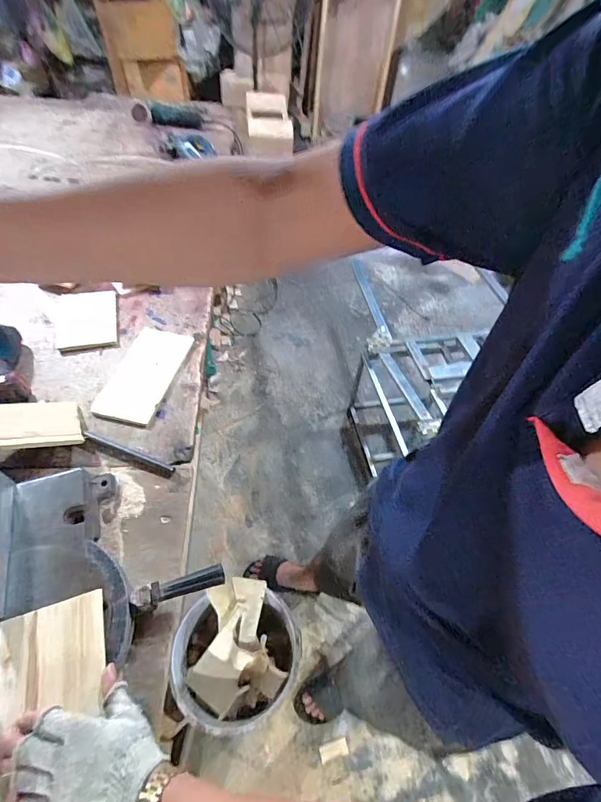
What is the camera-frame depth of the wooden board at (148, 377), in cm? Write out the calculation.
Edge pixels: (167, 331), (116, 422)
Physical span across the line of sight ≈ 22.2 cm
Span in pixels = √((167 − 116)² + (422 − 331)²) = 104 px
Focal length ≈ 390 px
Depth = focal length × physical span / span in pixels = 390 × 22.2 / 104 = 83.2 cm
